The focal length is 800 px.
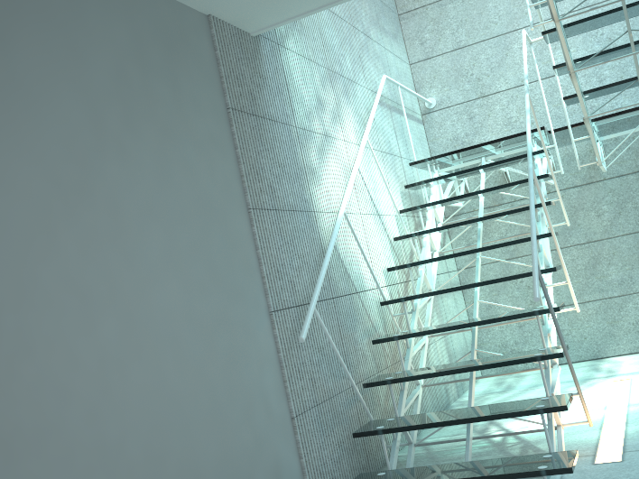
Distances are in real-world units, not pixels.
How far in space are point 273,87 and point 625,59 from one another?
3.14 m

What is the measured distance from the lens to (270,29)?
343 centimetres

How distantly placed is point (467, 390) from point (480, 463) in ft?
8.43

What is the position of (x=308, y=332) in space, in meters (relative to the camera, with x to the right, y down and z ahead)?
(-0.05, 0.38, 3.30)

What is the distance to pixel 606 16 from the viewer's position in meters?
4.21

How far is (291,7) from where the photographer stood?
3254 millimetres

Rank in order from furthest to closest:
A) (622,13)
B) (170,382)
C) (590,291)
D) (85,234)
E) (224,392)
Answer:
(590,291) > (622,13) > (224,392) > (170,382) > (85,234)

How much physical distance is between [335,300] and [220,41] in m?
1.26

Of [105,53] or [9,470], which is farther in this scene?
[105,53]

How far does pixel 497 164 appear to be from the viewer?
15.2ft

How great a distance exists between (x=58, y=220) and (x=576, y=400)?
3268 mm

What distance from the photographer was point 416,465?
11.9ft

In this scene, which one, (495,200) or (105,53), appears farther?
(495,200)

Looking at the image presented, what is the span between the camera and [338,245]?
12.7ft

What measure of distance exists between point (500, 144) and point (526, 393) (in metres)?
1.52

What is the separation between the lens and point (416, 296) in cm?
384

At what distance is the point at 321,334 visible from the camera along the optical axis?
11.2 feet

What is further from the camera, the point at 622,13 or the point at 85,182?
the point at 622,13

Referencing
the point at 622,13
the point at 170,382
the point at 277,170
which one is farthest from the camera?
the point at 622,13

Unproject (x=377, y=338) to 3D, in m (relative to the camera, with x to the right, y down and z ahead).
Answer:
(0.27, 0.46, 3.71)

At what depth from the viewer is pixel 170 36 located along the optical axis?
2.81 m

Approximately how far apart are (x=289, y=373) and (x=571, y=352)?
3.34 metres

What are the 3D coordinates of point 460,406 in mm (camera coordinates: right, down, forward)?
(857, 1016, 4941)
